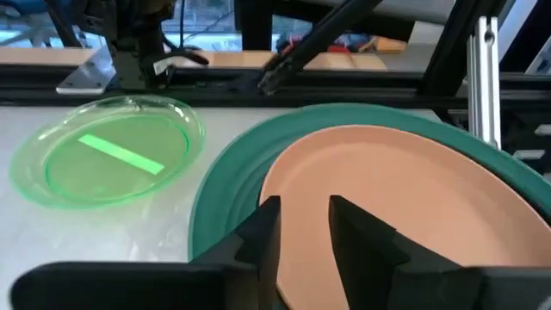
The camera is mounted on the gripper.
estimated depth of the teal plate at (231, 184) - 19.1cm
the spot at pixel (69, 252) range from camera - 18.9cm
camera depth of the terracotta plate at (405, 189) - 22.1cm
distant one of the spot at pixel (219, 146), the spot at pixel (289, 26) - The spot at pixel (289, 26)
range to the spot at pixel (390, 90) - 35.4cm
